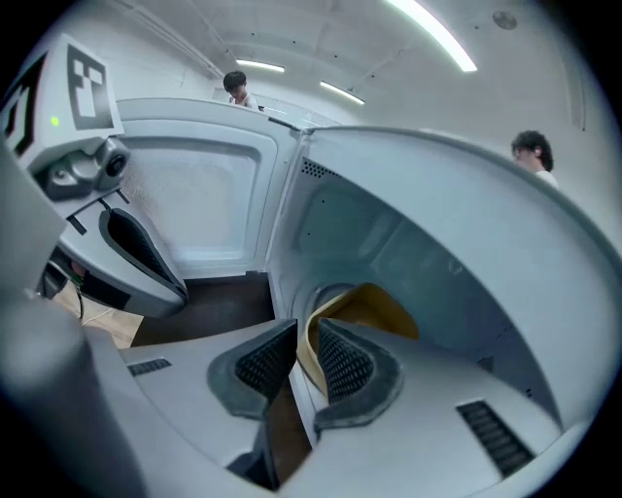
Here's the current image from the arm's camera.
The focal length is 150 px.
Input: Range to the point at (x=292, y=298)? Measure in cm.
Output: Approximately 21.0 cm
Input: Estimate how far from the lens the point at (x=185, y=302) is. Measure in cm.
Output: Approximately 9.4 cm
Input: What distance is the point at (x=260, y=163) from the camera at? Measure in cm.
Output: Approximately 15.3 cm
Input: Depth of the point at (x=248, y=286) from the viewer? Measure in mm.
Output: Approximately 251 mm
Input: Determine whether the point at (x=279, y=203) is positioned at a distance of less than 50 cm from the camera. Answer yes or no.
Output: Yes
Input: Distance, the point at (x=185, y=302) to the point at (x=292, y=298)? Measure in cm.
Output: Approximately 14.2 cm
